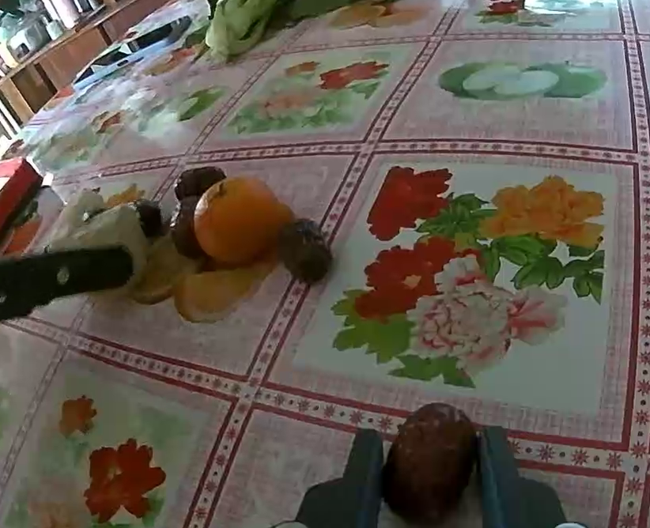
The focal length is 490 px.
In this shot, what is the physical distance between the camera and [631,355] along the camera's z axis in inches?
4.44

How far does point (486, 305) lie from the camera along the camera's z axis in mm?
143

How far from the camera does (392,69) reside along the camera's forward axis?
266 millimetres

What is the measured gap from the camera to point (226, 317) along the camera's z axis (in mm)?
183

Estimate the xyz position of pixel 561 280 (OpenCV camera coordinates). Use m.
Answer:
(0.073, 0.004, 0.138)

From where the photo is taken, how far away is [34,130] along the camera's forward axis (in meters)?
0.52

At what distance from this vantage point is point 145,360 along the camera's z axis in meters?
0.19

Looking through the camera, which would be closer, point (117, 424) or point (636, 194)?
point (636, 194)

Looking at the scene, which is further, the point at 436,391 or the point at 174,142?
the point at 174,142

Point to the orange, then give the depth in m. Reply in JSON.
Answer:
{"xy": [237, 218], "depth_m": 0.182}

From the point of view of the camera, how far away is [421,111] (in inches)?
8.85

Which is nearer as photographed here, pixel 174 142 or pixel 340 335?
pixel 340 335

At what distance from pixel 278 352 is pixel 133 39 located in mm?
632

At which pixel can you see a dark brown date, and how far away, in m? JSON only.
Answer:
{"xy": [429, 473], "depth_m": 0.100}

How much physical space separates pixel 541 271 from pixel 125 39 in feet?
2.31

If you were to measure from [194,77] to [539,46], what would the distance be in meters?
0.27

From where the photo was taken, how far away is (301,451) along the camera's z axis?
0.446 feet

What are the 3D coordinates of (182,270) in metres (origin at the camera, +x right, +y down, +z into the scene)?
(-0.064, 0.002, 0.213)

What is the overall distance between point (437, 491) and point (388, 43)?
0.28 metres
